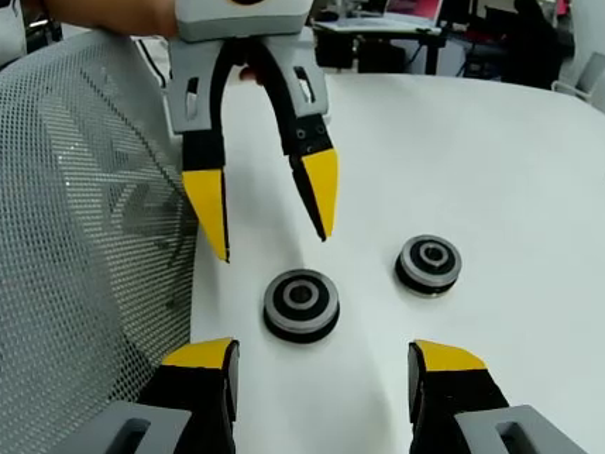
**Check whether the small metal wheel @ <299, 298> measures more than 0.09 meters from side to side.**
No.

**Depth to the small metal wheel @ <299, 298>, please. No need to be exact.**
Depth: 16 centimeters.

